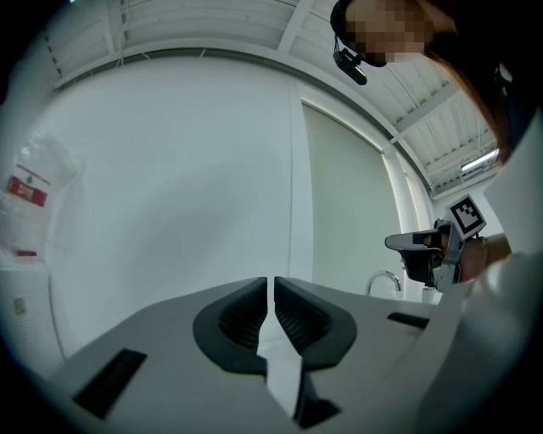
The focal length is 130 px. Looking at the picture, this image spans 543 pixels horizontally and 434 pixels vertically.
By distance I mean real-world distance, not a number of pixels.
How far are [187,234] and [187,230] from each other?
1.3 centimetres

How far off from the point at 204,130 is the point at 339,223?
0.948 meters

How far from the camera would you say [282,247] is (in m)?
0.413

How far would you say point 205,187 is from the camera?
39.0 cm

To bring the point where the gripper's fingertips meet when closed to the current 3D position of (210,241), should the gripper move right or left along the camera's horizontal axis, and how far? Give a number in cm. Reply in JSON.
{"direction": "left", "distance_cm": 18.8}

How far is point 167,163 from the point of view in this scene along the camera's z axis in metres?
0.367

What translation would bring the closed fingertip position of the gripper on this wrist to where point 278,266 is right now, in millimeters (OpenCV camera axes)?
(12, 110, 280)

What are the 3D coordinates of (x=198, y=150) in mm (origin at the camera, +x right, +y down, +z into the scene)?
(-279, -247, 418)

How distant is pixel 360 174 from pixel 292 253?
1.208 m

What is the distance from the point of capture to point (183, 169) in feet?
1.252

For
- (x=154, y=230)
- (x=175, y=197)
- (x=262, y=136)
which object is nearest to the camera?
(x=154, y=230)

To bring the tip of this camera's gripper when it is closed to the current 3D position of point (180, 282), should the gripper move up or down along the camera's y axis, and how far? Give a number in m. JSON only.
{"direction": "down", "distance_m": 0.135}

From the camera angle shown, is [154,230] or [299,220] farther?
[299,220]

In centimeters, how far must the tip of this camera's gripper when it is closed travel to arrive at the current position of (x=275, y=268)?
29.8

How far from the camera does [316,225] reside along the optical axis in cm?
74.8

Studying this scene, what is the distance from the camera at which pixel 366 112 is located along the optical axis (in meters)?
1.315

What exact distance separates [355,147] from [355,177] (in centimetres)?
52.4

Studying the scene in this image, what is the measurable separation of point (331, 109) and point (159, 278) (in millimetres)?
1986

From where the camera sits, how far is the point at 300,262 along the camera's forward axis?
0.420 metres

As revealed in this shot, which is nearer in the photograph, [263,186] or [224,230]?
[224,230]

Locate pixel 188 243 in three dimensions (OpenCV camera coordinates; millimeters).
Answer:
(-243, 83, 330)

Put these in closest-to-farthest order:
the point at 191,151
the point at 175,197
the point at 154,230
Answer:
the point at 154,230, the point at 175,197, the point at 191,151

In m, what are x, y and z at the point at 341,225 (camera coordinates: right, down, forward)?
(0.482, 0.074, 0.831)

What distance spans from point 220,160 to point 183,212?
225mm

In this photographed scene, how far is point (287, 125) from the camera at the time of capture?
0.611m

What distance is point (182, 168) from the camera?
382 millimetres
